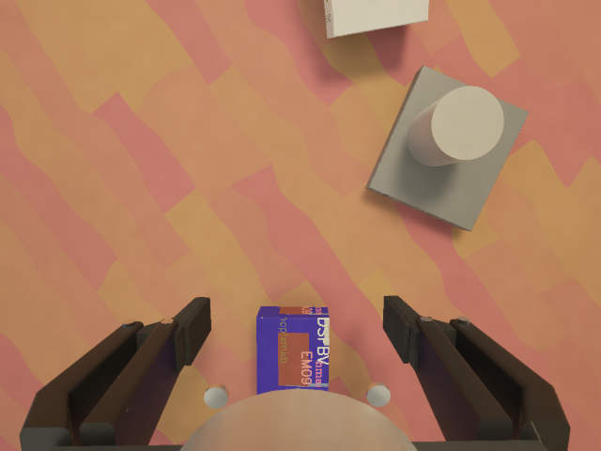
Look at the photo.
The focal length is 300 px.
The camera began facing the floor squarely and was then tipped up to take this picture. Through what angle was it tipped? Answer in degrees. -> 6
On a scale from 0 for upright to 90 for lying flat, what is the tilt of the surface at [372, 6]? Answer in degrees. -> 65
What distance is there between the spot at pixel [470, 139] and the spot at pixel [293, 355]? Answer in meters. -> 0.153
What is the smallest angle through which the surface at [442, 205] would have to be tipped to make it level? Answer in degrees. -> 0
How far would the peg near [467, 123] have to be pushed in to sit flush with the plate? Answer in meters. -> 0.035
